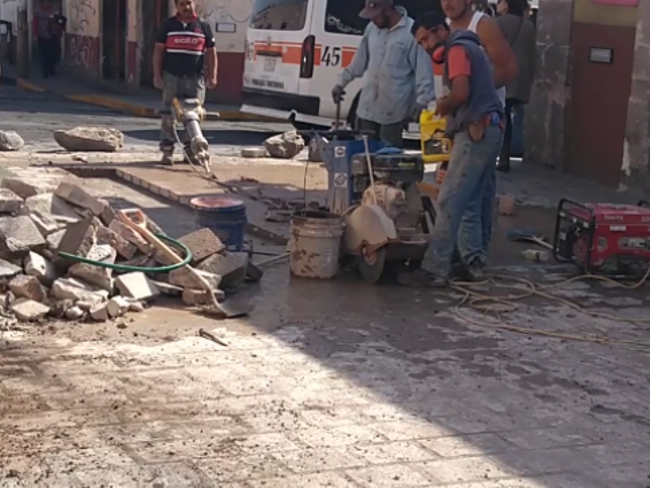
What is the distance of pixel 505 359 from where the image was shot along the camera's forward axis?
23.0 ft

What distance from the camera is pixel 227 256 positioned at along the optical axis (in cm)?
842

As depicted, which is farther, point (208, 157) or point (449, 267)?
point (208, 157)

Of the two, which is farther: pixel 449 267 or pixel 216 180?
pixel 216 180

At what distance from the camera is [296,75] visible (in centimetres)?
1728

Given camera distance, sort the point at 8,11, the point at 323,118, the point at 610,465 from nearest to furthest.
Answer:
the point at 610,465 < the point at 323,118 < the point at 8,11

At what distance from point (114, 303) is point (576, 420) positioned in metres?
2.93

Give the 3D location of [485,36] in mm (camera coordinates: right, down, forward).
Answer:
(1125, -1449, 9135)

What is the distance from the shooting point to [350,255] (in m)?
8.91

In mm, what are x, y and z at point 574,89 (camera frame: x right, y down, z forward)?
(2705, -1680, 14149)

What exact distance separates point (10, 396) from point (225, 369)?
112 cm

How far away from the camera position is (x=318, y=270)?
8776 millimetres

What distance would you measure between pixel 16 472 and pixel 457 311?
364 centimetres

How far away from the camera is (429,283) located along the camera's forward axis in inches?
342

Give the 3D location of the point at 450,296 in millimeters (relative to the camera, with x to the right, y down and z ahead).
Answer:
(818, 343, 8477)

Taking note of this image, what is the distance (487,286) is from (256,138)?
10.3m

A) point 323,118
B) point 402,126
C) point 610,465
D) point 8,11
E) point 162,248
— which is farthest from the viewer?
point 8,11

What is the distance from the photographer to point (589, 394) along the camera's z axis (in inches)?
253

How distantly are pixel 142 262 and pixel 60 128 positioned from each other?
10560 mm

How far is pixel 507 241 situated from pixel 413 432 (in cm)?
486

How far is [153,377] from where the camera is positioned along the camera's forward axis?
6.47m

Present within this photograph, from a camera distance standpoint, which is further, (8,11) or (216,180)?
(8,11)

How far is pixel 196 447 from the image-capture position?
17.9ft
